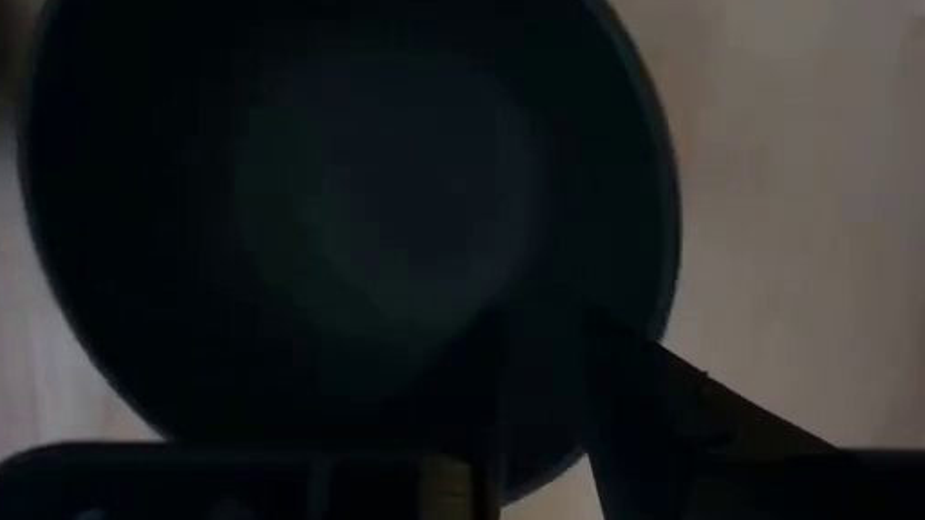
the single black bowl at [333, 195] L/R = left
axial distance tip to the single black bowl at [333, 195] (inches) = 3.3
